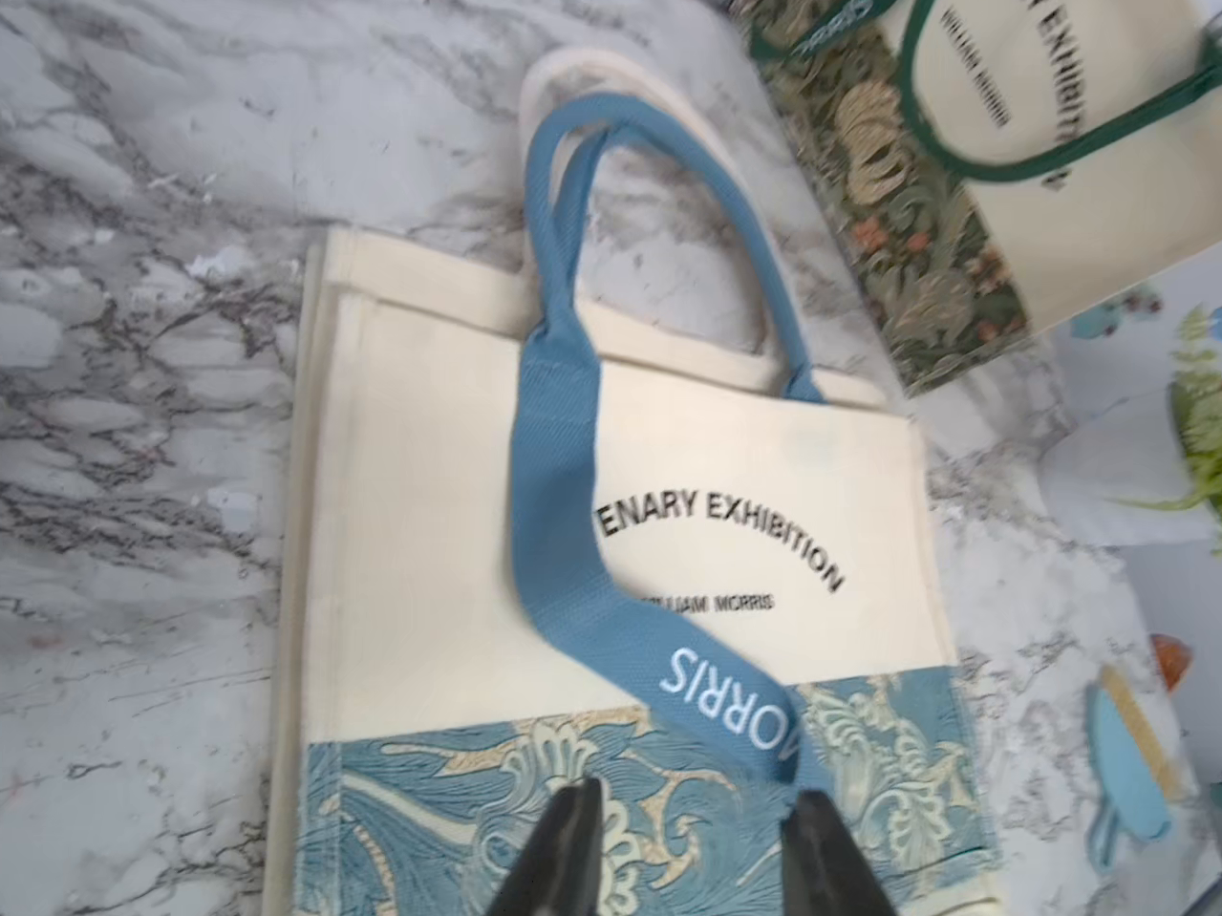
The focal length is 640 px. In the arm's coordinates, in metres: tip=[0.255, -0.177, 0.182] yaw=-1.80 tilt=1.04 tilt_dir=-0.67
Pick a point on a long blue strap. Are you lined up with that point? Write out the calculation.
Long blue strap: at (703, 691)
Going straight down, the gripper lands at: (402, 786)
Offset right in the image ≈ 0.120 m
Offset up in the image ≈ 0.033 m
Image right, in the arm's axes = (cos(yaw), sin(yaw)) = (cos(-1.80), sin(-1.80)) = (-0.227, -0.974)
Image up, in the arm's axes = (-sin(yaw), cos(yaw)) = (0.974, -0.227)
Move = offset right × image right + offset up × image up = 0.120 × (-0.227, -0.974) + 0.033 × (0.974, -0.227) = (0.005, -0.124) m
Goal = tip + move = (0.255, -0.177) + (0.005, -0.124) = (0.260, -0.301) m
Length of the move = √(0.005² + (-0.124)²) = 0.124 m
Lined up (within 0.02 m)? 0.124 ≥ 0.02, so no
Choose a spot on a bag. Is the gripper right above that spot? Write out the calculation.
Bag: at (1034, 145)
Going straight down, the gripper lands at: (402, 786)
Offset right in the image ≈ 0.278 m
Offset up in the image ≈ 0.325 m
Image right, in the arm's axes = (cos(yaw), sin(yaw)) = (cos(-1.80), sin(-1.80)) = (-0.227, -0.974)
Image up, in the arm's axes = (-sin(yaw), cos(yaw)) = (0.974, -0.227)
Move = offset right × image right + offset up × image up = 0.278 × (-0.227, -0.974) + 0.325 × (0.974, -0.227) = (0.253, -0.345) m
Goal = tip + move = (0.255, -0.177) + (0.253, -0.345) = (0.508, -0.522) m
Length of the move = √(0.253² + (-0.345)²) = 0.428 m
Lined up (within 0.02 m)? 0.428 ≥ 0.02, so no
